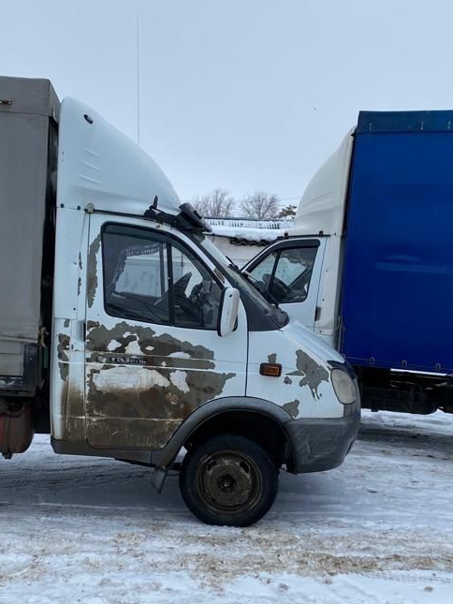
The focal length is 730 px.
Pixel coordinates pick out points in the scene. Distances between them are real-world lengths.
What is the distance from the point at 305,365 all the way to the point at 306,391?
20 cm

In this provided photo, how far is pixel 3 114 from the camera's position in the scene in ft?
18.3

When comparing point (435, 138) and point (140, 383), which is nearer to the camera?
point (140, 383)

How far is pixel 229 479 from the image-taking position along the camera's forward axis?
224 inches

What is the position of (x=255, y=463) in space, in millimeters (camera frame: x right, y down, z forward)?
(225, 1261, 5643)

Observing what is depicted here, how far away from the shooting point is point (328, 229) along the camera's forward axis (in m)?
8.77

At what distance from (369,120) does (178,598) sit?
5.93m

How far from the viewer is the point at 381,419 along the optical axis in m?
10.9

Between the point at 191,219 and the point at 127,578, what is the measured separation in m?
2.76

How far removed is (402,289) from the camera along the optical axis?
320 inches

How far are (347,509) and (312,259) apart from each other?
350cm

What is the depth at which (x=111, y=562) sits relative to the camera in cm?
483

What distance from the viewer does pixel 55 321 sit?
558 cm

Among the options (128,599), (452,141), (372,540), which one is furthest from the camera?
(452,141)

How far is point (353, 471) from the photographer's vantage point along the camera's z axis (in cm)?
757

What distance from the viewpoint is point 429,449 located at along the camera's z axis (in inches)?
351

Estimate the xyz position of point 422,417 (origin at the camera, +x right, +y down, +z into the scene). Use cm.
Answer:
(303, 178, 1114)

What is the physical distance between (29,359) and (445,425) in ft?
22.9

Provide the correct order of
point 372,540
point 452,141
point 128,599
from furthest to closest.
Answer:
point 452,141 > point 372,540 > point 128,599

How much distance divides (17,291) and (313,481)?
343cm

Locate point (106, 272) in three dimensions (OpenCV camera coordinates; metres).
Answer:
(-0.91, -0.22, 5.63)

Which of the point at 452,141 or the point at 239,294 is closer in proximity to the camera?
the point at 239,294

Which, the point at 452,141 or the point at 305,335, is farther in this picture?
the point at 452,141
